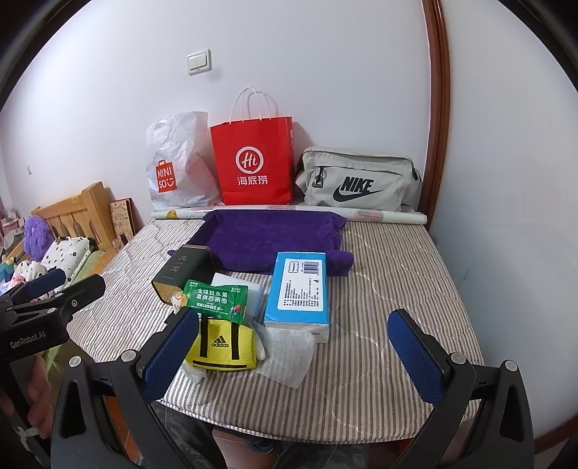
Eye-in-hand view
Query: Which is at less depth: the spot at pixel (255, 211) or the spot at pixel (467, 339)?
Result: The spot at pixel (467, 339).
Query: How far does the spot at pixel (216, 203) lie from the point of view of this shot?
Result: 70.3 cm.
Query: Is the spot at pixel (192, 93) at less than 20 cm from the camera? Yes or no?
Result: No.
Query: What's the distance to the spot at pixel (235, 222) from the camera position?
Result: 61.0 cm.
Query: is the spot at pixel (467, 300) nearer to camera compared to the spot at pixel (152, 115)
Yes or no?
Result: Yes.
Query: Any idea how far the spot at pixel (235, 222) is from the spot at pixel (467, 300)?
Result: 70.4 cm.
